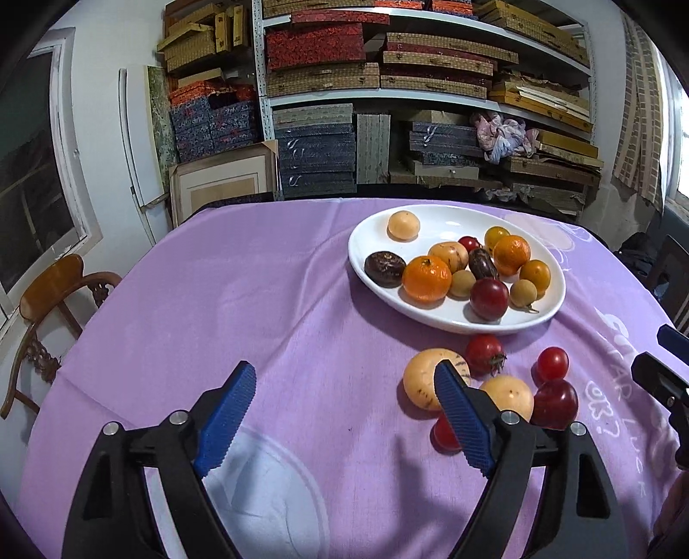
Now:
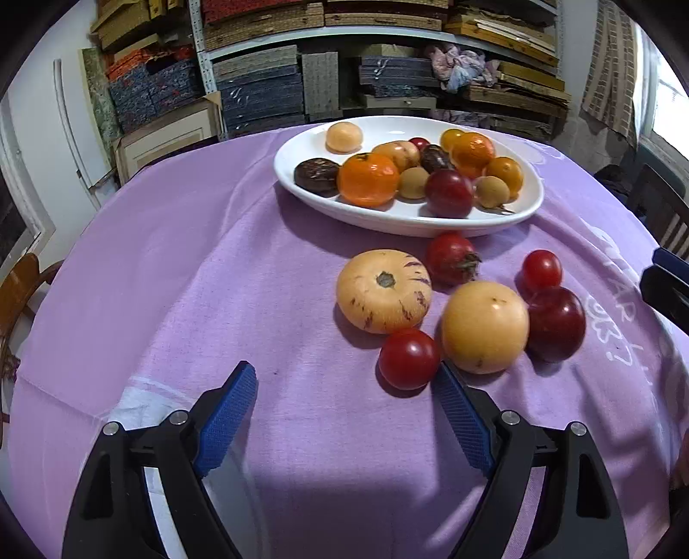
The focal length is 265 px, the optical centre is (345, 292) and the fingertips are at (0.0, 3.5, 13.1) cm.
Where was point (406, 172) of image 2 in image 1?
[457, 273]
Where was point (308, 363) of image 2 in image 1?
[375, 424]
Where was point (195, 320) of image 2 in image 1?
[285, 382]
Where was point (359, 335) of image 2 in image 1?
[417, 410]
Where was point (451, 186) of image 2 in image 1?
[492, 295]
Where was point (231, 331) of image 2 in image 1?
[313, 393]
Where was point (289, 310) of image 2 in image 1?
[360, 382]
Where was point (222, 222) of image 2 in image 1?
[299, 294]
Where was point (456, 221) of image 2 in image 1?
[493, 327]
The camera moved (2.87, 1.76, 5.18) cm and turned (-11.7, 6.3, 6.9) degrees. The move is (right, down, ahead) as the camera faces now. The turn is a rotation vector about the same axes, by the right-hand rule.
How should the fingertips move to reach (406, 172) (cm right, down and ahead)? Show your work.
Match in image 1: (457, 273)
Lens distortion: too large to triangulate
Depth by eye: about 19.4 cm
Right of the camera: about 4.9 cm
Down from the camera: about -9.7 cm
From the fingertips = (right, down, depth) - fingertips = (4.9, -9.7, 19.4) - (0.0, 3.5, 13.1) = (4.9, -13.2, 6.3) cm
Between the fingers? no
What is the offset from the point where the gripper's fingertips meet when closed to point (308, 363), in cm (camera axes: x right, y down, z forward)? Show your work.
Match in image 1: (375, 424)
Lens distortion: too large to triangulate
Depth by eye: about 13.2 cm
Right of the camera = (x - centre x) * depth / focal length = (308 - 345) * 13.2 / 265 = -1.8 cm
Down from the camera = (y - centre y) * depth / focal length = (363 - 292) * 13.2 / 265 = 3.5 cm
From the fingertips = (right, down, depth) - fingertips = (-1.8, 3.5, 13.2) - (0.0, 3.5, 13.1) = (-1.8, 0.0, 0.1) cm
Between the fingers? yes
